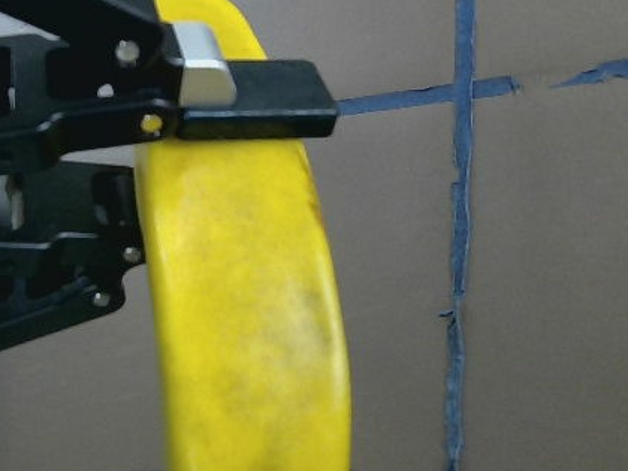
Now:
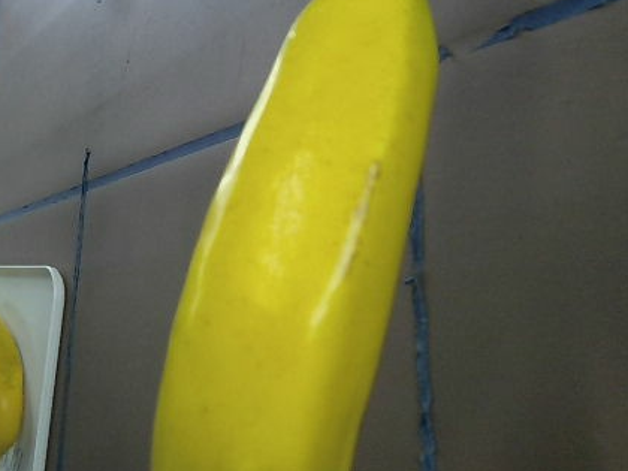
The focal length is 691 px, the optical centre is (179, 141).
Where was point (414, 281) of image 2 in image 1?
[453, 315]
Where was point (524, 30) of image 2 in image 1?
[615, 77]
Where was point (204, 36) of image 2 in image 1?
hidden
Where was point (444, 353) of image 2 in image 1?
[487, 397]
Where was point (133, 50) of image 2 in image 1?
hidden
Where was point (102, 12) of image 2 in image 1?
out of view
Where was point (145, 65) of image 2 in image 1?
hidden
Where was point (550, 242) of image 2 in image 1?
out of view
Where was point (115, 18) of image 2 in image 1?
out of view
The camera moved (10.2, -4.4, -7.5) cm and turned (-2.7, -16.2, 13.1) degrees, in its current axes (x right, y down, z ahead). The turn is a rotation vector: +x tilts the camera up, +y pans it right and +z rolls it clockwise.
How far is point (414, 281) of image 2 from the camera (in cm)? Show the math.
Match in image 1: (453, 315)
Lens distortion: small
With the camera's turn undone = (453, 315) rotated by (2.7, 16.2, -13.1) degrees = (747, 207)
Shift in x = 747 - 414 = 333 px
Pixels from centre = 747 - 179 = 568 px
Depth = (focal length * move right - pixels from centre * move ahead) / shift = (691 * 10.2 - 568 * (-7.5)) / 333 = (7048.2 - (-4260)) / 333 = 11308.2 / 333 = 34.0 cm
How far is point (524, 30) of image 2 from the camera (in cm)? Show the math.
Match in image 1: (615, 77)
Lens distortion: small
With the camera's turn undone = (615, 77) rotated by (2.7, 16.2, -13.1) degrees = (922, -129)
Shift in x = 922 - 524 = 398 px
Pixels from centre = 922 - 179 = 743 px
Depth = (focal length * move right - pixels from centre * move ahead) / shift = (691 * 10.2 - 743 * (-7.5)) / 398 = (7048.2 - (-5572.5)) / 398 = 12620.7 / 398 = 31.7 cm
